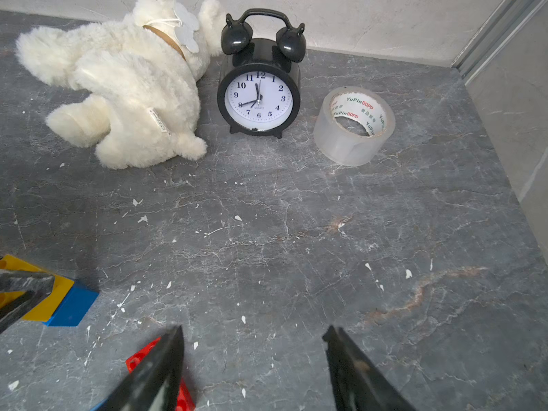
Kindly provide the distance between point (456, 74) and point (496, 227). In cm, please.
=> They're about 29.9 centimeters apart.
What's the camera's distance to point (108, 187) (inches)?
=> Looks like 10.6 inches.
